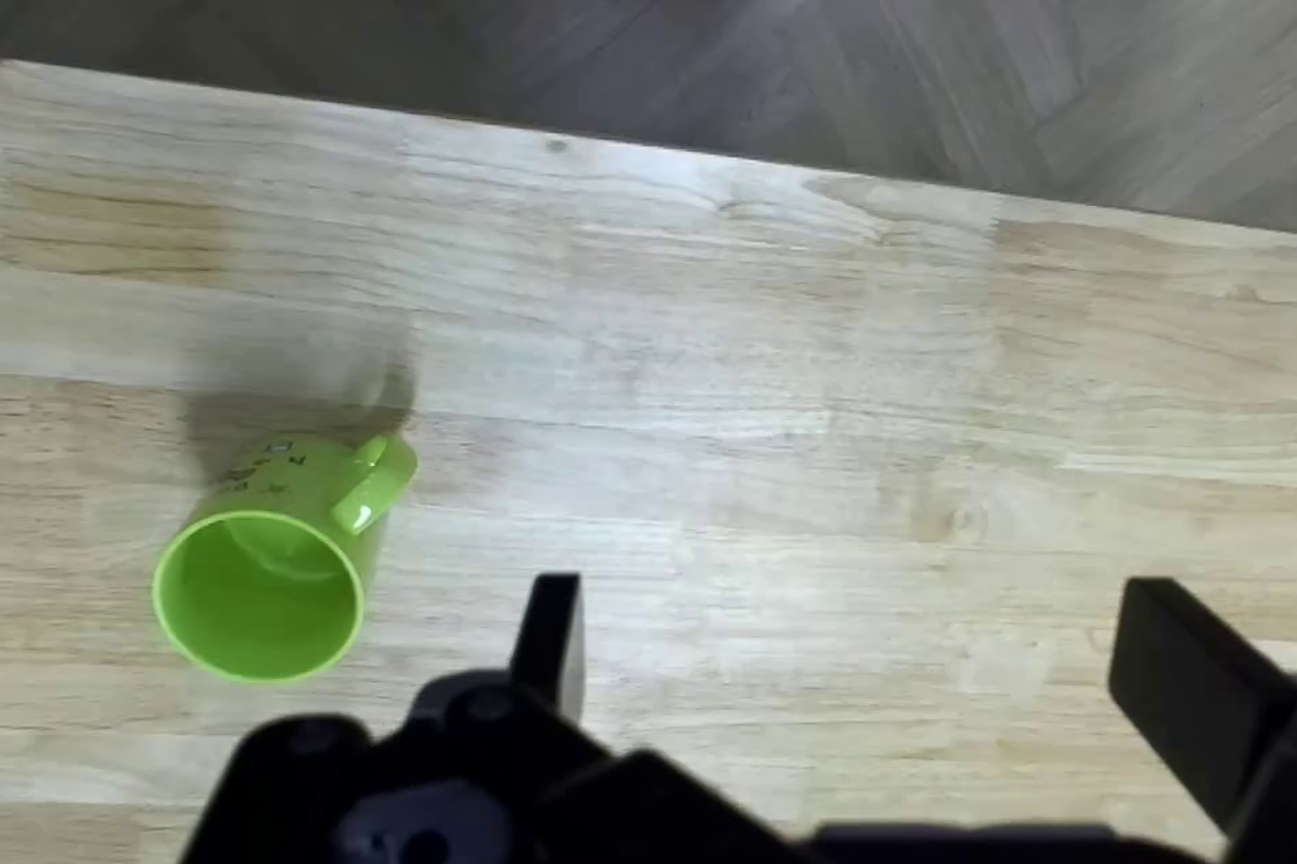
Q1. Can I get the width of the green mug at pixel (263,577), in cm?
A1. 7.6cm.

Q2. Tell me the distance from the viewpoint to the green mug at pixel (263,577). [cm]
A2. 49.6cm.

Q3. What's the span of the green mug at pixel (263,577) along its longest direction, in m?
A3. 0.118m.

